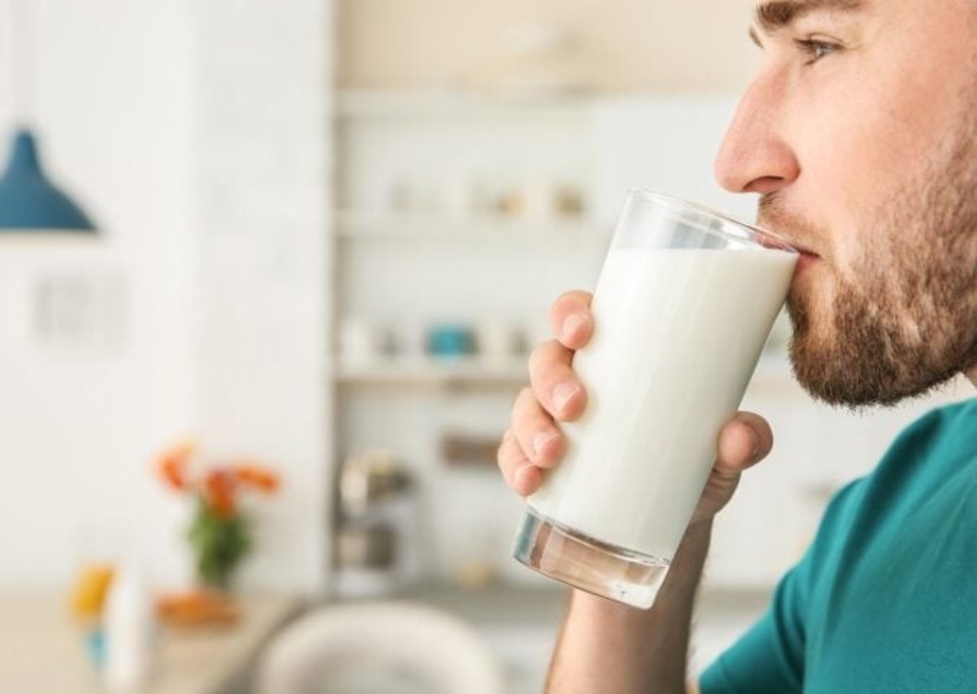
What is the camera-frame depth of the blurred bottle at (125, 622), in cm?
240.6
